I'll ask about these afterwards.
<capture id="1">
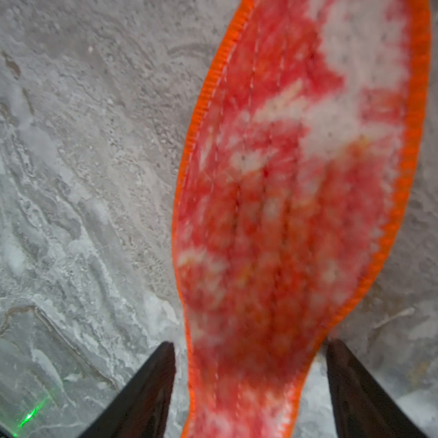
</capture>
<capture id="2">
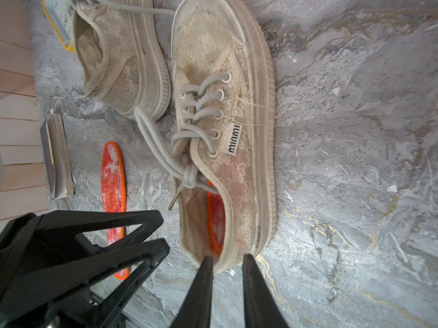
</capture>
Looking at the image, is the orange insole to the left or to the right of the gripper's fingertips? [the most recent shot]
Left
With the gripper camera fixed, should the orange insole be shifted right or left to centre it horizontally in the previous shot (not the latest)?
Left
